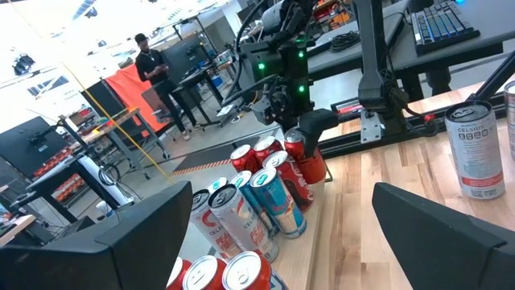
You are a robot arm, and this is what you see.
How far left or right of the fingertips is the red Coke Zero can located at <311, 164>?
a: right 9.6 centimeters b: left 9.6 centimeters
a: right 9.6 centimeters
How much more must the gripper move forward for its fingers to be level with the red Coke Zero can located at <311, 164>?
a: 39.9 centimeters b: 57.3 centimeters
a: 39.9 centimeters
What's the spacing between the jaw tips and the blue canned beverage located at <272, 193>?
a: 33.6 centimeters b: 16.5 centimeters
a: 33.6 centimeters
